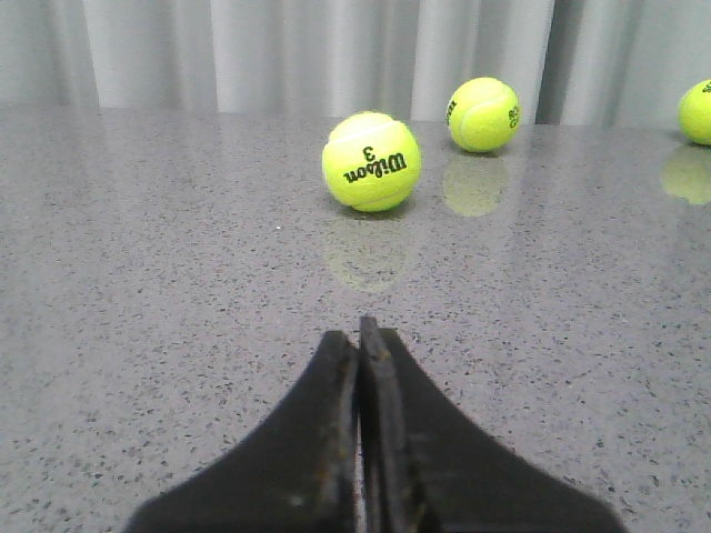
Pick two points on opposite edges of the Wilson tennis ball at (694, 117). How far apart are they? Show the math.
True size ≈ 5.3 cm
Endpoints: (694, 87), (694, 141)
Apparent size = 141 − 87 = 54 px
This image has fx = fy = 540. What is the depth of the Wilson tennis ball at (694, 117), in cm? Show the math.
Depth = focal length × true size / apparent size = 540 × 5.3 / 54 = 53.0 cm
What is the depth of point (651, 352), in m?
0.245
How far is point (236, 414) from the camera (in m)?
0.205
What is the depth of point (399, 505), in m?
0.072
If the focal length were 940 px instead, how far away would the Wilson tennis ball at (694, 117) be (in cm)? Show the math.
Depth = focal length × true size / apparent size = 940 × 5.3 / 54 = 92.3 cm
